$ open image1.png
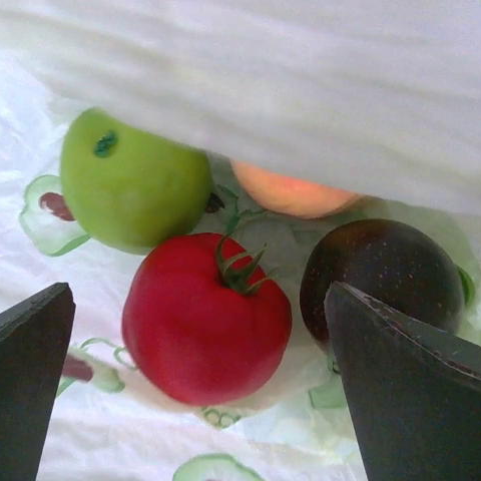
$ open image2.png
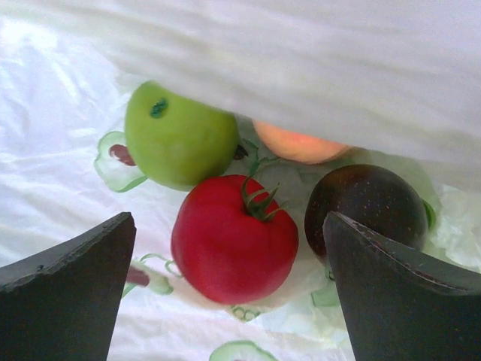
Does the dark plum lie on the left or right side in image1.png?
right
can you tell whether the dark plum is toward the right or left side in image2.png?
right
